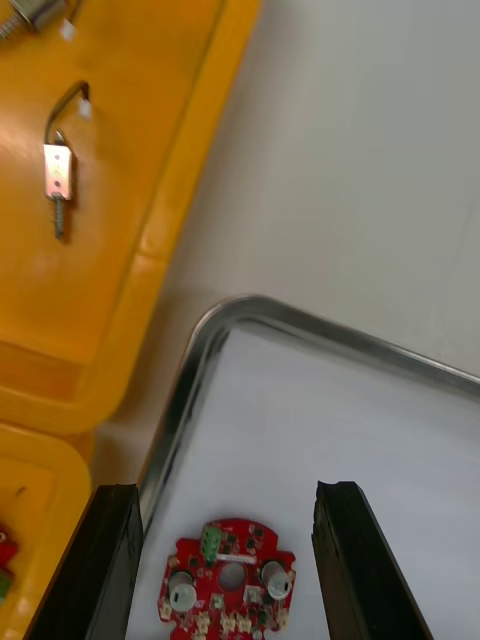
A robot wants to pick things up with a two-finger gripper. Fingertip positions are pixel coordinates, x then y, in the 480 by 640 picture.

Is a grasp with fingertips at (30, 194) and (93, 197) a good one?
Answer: Yes

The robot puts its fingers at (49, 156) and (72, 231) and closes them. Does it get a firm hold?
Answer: No

